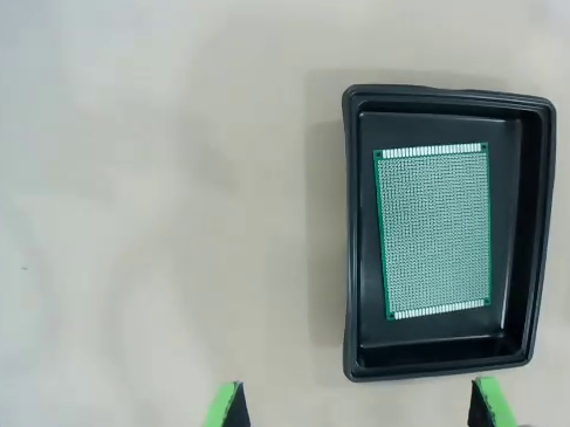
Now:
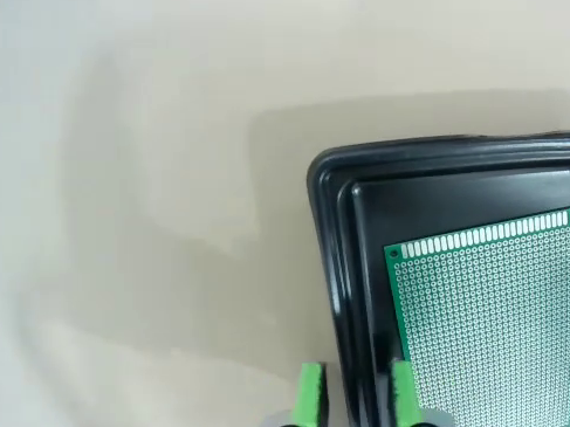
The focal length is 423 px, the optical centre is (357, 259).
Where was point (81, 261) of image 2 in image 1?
[179, 140]
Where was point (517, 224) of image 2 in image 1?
[450, 146]
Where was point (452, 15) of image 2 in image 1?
[423, 30]
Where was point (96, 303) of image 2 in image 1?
[183, 169]
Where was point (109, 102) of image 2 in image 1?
[223, 46]
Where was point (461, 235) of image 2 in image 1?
[417, 149]
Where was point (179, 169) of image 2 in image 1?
[262, 90]
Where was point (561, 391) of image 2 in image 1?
[480, 269]
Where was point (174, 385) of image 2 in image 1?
[224, 232]
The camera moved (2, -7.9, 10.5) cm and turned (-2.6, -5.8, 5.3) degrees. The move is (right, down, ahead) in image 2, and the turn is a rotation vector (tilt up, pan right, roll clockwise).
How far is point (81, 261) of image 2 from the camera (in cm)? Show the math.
Match in image 1: (179, 140)
Lens distortion: too large to triangulate
Depth by eye: about 15.0 cm
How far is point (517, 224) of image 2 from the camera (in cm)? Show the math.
Match in image 1: (450, 146)
Lens distortion: too large to triangulate
Depth by eye: about 15.4 cm
